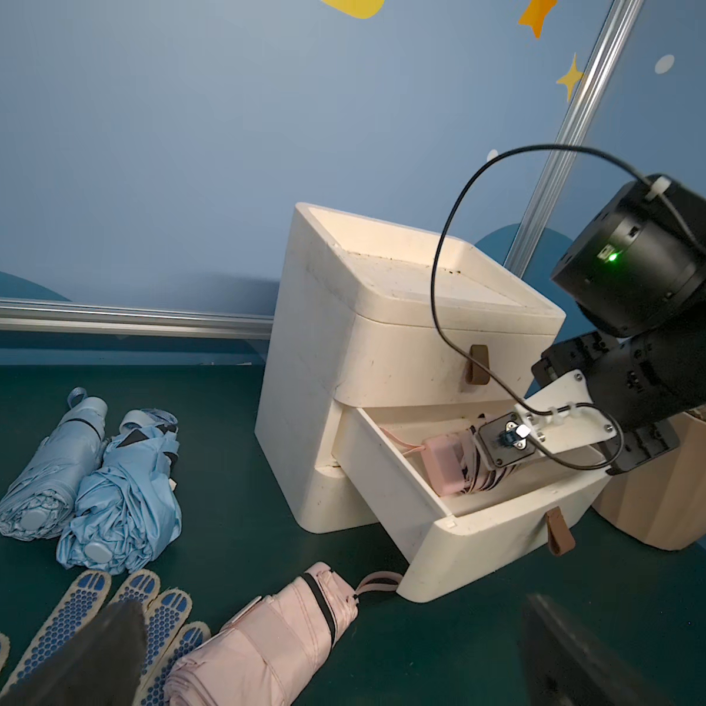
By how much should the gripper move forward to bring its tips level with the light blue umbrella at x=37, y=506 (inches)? 7.0 in or so.
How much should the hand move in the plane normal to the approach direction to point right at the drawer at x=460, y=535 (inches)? It's 3.5 in to the right and 4.6 in down in the gripper's frame.
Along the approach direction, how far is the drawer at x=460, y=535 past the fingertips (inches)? Estimated 5.2 in.
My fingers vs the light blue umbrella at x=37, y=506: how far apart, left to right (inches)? Best guess: 9.2 in to the left.
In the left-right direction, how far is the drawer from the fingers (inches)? From here, 3.5 in to the right.
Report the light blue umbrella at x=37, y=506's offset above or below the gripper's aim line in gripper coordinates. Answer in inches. It's 5.3 in down in the gripper's frame.
